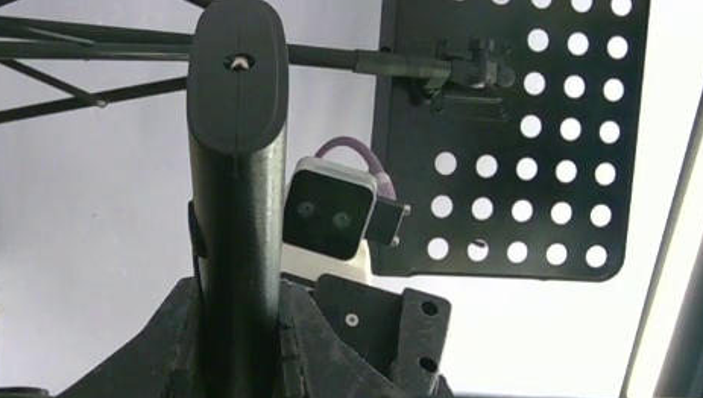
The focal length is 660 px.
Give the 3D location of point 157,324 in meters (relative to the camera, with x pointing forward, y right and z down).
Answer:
(0.107, -0.033, 0.021)

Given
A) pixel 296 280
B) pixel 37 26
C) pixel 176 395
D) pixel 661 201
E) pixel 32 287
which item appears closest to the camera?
pixel 176 395

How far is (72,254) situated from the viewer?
0.796 m

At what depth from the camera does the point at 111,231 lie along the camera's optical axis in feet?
2.632

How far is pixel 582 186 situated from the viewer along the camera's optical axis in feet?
2.359

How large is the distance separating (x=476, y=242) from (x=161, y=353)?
62.1cm

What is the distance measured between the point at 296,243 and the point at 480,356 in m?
0.728

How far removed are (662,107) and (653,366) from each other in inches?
79.62

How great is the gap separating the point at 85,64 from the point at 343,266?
535 millimetres

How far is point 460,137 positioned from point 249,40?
0.600 metres

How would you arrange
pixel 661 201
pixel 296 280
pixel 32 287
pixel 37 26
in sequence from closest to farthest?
pixel 296 280, pixel 37 26, pixel 32 287, pixel 661 201

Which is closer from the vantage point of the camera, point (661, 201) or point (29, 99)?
point (29, 99)

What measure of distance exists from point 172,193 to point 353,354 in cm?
74.9

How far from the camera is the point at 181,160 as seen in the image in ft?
2.630

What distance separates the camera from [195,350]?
10.0 centimetres

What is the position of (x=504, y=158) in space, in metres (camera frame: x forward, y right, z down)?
(0.695, 0.150, -0.040)

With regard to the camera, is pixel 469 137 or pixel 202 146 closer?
pixel 202 146

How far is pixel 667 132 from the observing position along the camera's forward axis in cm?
96.3

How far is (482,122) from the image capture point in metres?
0.686

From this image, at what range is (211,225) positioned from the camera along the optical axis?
9.3 cm

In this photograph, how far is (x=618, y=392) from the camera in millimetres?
1084

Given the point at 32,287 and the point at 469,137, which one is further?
the point at 32,287

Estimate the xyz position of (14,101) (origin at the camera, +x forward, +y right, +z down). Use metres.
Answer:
(0.713, -0.392, -0.115)
